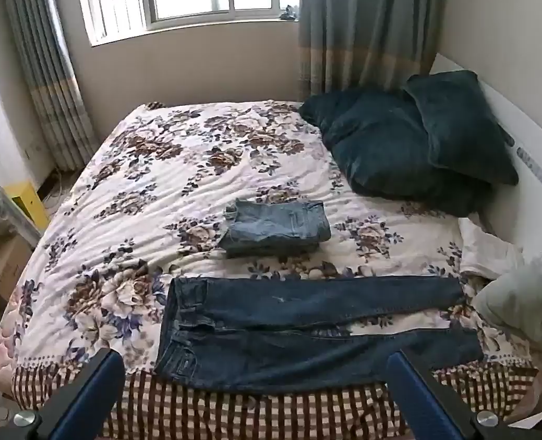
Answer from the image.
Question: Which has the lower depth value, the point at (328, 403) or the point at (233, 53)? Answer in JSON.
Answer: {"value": "point at (328, 403)"}

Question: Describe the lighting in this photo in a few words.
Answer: Soft, fairly even indoor light

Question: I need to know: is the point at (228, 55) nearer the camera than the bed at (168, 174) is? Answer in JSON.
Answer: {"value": false}

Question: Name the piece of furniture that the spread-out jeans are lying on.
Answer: A bed

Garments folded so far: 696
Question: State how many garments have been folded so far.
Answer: So far, 696 garments have been folded.

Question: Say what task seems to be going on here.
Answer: Folding or tidying clothes

